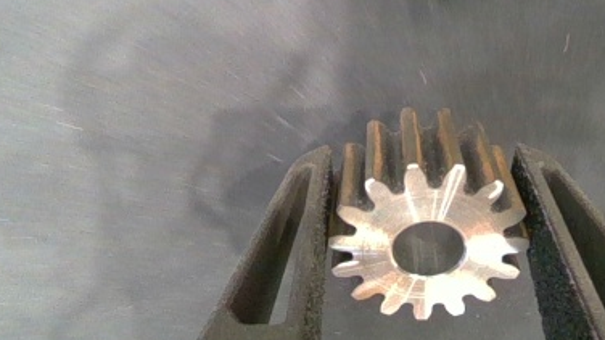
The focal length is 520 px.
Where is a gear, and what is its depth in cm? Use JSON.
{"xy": [432, 203], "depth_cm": 10.0}
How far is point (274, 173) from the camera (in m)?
0.163
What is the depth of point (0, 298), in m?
0.189
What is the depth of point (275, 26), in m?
0.141
